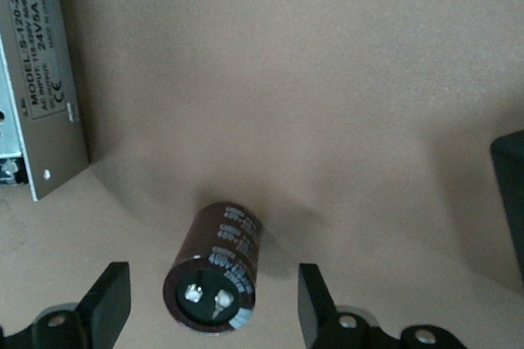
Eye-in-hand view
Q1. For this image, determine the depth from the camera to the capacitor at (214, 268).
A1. Its depth is about 12.0 centimetres.

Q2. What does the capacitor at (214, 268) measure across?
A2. 2.8 centimetres, roughly.

